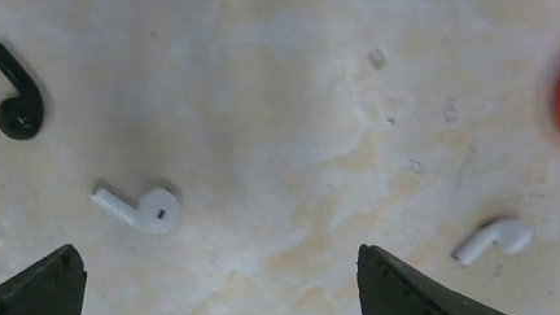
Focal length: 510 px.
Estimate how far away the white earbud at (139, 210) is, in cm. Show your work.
Actual size: about 2.7 cm
Edge pixels: (106, 210), (179, 211)
Size in pixels = sqrt((179 - 106)^2 + (211 - 210)^2) = 73 px
Depth = focal length * actual size / size in pixels = 510 * 2.7 / 73 = 18.9 cm
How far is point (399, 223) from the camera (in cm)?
21.2
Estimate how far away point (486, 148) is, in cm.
20.6
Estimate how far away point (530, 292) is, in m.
0.233
